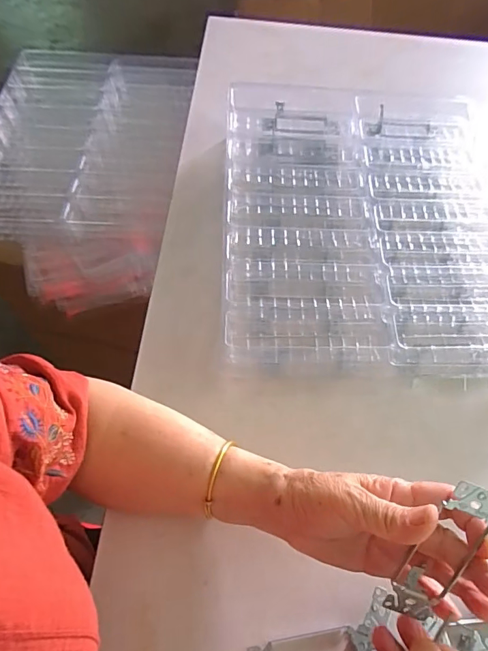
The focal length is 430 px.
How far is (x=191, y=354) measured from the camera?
1.588 ft

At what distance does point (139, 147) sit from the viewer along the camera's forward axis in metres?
0.81

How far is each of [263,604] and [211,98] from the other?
2.440 feet

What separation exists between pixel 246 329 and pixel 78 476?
0.21m

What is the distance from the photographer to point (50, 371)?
0.37 meters

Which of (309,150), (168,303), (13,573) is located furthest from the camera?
(309,150)

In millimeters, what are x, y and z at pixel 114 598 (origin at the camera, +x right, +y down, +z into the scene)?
(-109, 233, 336)

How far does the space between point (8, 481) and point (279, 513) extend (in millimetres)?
176

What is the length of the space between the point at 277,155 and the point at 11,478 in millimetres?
500

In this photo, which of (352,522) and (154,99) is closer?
(352,522)

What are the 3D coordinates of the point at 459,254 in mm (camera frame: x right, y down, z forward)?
(256, -77, 502)

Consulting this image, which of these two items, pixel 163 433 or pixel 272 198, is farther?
pixel 272 198

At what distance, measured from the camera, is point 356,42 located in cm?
86.3

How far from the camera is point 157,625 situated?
1.058 ft

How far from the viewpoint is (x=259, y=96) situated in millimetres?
639

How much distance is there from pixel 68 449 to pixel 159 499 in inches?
3.15

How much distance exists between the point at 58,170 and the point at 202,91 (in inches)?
10.28

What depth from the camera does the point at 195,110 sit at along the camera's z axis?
2.555 ft

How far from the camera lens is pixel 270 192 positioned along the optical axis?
1.901ft

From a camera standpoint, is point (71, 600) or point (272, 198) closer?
point (71, 600)

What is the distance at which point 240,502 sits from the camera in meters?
0.32

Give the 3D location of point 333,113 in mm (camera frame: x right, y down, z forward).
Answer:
(129, -269, 639)

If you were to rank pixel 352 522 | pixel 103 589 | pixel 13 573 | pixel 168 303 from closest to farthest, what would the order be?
pixel 13 573 → pixel 352 522 → pixel 103 589 → pixel 168 303
